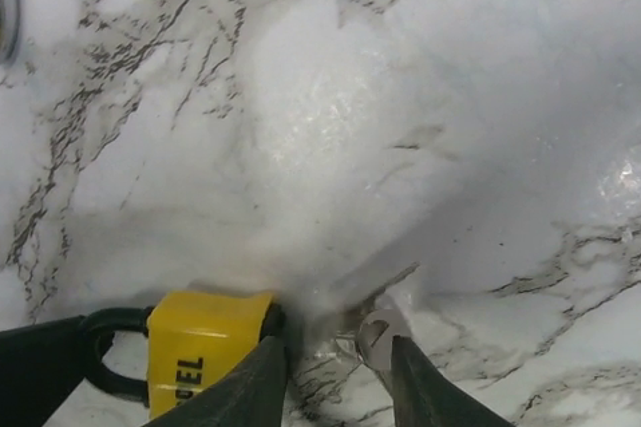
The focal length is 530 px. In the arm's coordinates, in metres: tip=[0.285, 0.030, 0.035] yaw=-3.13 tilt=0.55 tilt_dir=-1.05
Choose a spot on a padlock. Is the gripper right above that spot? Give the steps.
Padlock: at (197, 342)
Where the gripper would land: (361, 314)
Error right in the picture: about -0.041 m
Error up in the picture: about 0.000 m
Picture right, in the arm's axes = (cos(yaw), sin(yaw)) = (cos(-3.13), sin(-3.13)) = (-1.000, -0.012)
Picture up, in the arm's axes = (-sin(yaw), cos(yaw)) = (0.012, -1.000)
Move = error right * picture right + error up * picture up = -0.041 * (-1.000, -0.012) + 0.000 * (0.012, -1.000) = (0.041, 0.000) m
Goal = tip + move = (0.285, 0.030) + (0.041, 0.000) = (0.326, 0.030) m
Distance to move = sqrt(0.041^2 + 0.000^2) = 0.041 m
Lined up (within 0.02 m)? 0.041 >= 0.02, so no
